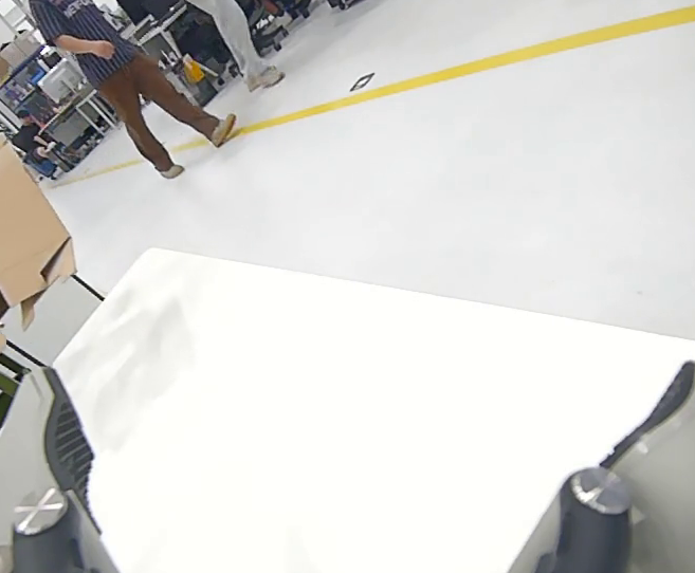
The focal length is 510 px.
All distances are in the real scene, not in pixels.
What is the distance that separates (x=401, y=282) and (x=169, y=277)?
0.842 metres

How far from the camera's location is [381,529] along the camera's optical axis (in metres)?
0.284

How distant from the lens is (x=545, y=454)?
0.848ft

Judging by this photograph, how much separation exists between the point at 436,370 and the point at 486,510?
104mm

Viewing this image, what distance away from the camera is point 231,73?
166.51 inches

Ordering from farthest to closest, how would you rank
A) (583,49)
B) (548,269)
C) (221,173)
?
(221,173), (583,49), (548,269)

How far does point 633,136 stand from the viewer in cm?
132.1

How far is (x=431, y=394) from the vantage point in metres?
0.329

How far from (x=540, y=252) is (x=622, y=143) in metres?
0.393

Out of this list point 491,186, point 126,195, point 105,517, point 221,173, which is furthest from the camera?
point 126,195

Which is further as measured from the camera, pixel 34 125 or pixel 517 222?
pixel 34 125

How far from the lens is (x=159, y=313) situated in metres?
0.671

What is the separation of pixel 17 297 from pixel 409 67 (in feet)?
7.816

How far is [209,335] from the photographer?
0.552m

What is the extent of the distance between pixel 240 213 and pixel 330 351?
217.8cm

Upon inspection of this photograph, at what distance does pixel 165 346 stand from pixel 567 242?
0.974 meters

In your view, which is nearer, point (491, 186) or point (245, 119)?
point (491, 186)

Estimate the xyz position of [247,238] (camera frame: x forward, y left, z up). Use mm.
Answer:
(2270, 453, 221)

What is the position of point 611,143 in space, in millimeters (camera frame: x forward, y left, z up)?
(1350, -699, 383)

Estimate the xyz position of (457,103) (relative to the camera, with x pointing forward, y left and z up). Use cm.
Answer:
(199.6, -42.0, 71.2)

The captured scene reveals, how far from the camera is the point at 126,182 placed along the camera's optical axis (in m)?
3.987

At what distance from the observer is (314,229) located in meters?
1.982
